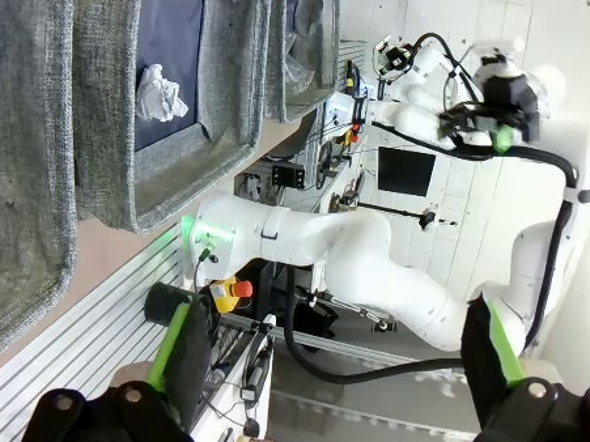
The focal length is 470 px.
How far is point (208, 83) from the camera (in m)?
0.576
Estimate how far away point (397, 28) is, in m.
3.275
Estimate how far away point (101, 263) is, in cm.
44.8
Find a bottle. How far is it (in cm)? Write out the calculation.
Pixel: (230, 290)
Opposite edges: (215, 300), (251, 285)
Size in the image = √((251 - 215)² + (300 - 285)²) = 39 px
True size ≈ 9.1 cm
Distance from the camera = focal length × true size / size in the image = 470 × 9.1 / 39 = 109.7 cm
